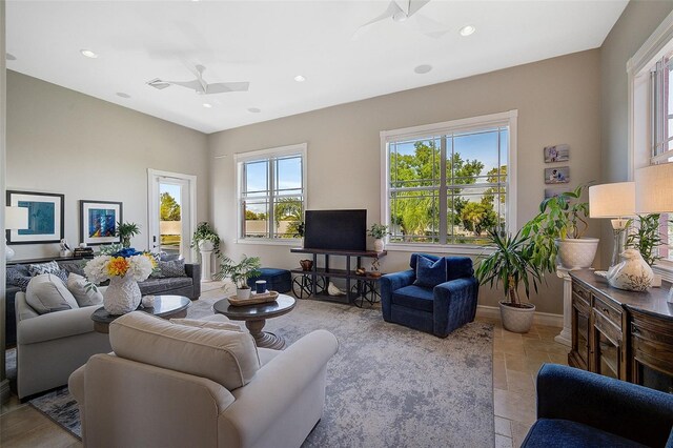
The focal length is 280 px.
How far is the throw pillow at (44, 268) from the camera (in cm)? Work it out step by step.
Edges: (28, 271), (59, 266)
Actual size ≈ 37.1 cm
Size in the image = √((59 − 28)² + (271 − 266)²) = 31 px
Distance = focal length × actual size / size in the image = 280 × 37.1 / 31 = 335.1 cm
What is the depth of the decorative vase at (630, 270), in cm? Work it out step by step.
Edges: (606, 274), (654, 274)
Actual size ≈ 29.3 cm
Size in the image = 654 − 606 = 48 px
Distance = focal length × actual size / size in the image = 280 × 29.3 / 48 = 170.9 cm
